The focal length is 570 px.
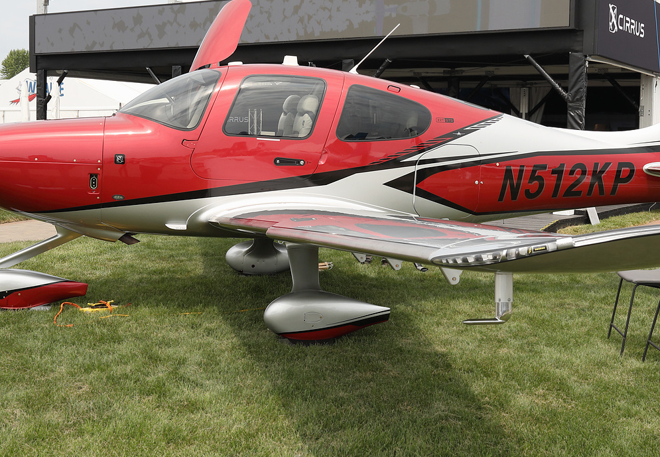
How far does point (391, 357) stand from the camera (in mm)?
4681

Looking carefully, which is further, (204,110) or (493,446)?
(204,110)

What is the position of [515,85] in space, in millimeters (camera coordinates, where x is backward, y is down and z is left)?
(-19112, -4918, -6405)

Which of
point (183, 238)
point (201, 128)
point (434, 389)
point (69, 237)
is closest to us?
point (434, 389)

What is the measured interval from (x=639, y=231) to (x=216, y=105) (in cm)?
394

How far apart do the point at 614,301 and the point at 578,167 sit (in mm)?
1601

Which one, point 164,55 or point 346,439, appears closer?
point 346,439

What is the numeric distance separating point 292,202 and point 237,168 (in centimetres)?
58

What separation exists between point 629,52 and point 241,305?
32.6 ft

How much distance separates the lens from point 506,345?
16.0 feet

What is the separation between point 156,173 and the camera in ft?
16.6

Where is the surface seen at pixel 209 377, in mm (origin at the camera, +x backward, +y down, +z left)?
(-4274, 1067, 860)

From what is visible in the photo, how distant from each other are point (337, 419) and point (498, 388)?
48.0 inches

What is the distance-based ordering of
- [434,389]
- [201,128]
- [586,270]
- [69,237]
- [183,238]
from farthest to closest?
[183,238], [69,237], [201,128], [434,389], [586,270]

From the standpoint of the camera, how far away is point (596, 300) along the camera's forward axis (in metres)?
6.24

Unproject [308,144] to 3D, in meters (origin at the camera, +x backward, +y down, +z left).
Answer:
(-5.14, -0.76, 0.19)

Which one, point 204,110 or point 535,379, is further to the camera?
point 204,110

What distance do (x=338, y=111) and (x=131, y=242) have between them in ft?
8.14

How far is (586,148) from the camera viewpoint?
5726mm

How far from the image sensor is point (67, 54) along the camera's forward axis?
15.5 metres

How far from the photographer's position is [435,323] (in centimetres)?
552

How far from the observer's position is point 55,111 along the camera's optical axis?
78.1 feet

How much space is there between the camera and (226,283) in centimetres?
696
